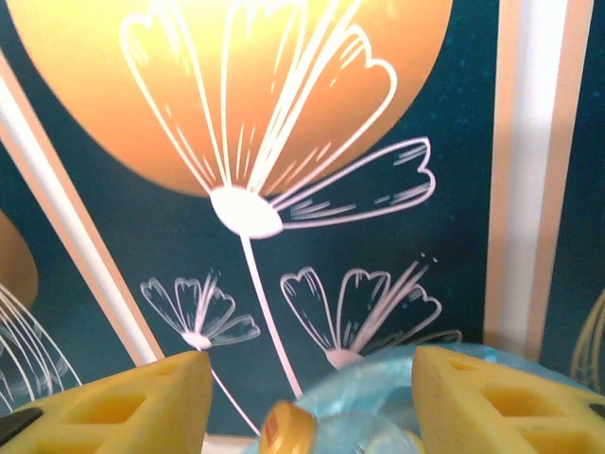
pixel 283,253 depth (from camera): 11.6 inches
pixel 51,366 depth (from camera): 17.3 inches
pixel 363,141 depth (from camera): 9.3 inches
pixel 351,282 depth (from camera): 11.7 inches
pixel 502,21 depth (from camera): 7.6 inches
